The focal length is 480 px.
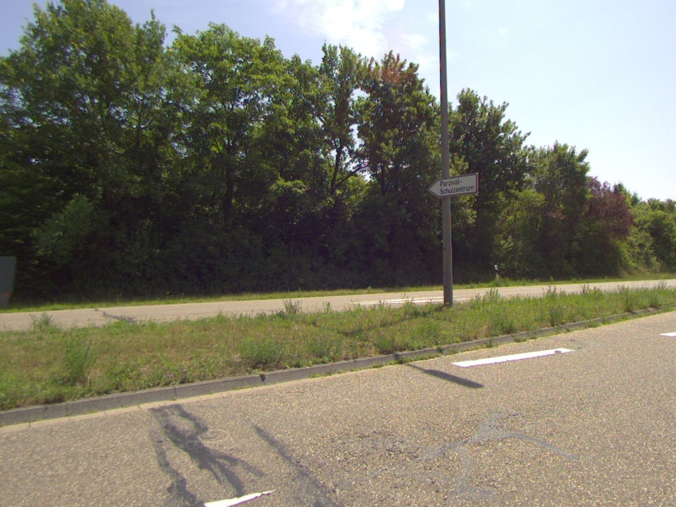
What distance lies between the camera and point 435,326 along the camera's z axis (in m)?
8.21

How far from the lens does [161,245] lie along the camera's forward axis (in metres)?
22.2

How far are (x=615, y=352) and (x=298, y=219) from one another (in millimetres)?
21367

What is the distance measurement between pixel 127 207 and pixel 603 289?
19.7 m

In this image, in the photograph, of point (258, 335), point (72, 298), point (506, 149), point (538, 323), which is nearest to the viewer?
point (258, 335)

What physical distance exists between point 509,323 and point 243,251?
56.4 ft

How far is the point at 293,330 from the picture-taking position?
781cm

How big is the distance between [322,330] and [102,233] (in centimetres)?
1489

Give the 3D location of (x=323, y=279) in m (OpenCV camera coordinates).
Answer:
(-0.75, 1.24, 24.06)

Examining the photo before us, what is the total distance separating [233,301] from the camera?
1530 cm

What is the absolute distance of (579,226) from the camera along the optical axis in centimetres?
3984

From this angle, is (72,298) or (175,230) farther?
(175,230)

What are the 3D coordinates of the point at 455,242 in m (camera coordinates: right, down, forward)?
(8.12, -0.71, 33.38)

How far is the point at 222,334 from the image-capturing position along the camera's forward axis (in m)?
7.44

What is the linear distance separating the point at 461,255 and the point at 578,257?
40.6ft

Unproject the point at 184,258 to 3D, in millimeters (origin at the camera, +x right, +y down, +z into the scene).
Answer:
(-7050, 198, 22291)

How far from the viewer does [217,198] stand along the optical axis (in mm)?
26466

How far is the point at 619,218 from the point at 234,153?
3168cm

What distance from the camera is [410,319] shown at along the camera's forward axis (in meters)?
9.26

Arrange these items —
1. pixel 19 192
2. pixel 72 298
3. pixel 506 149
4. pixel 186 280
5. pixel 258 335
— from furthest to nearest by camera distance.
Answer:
pixel 506 149 → pixel 186 280 → pixel 19 192 → pixel 72 298 → pixel 258 335

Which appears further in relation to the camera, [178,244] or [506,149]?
[506,149]

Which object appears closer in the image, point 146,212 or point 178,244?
point 178,244

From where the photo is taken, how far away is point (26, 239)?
18.3 m
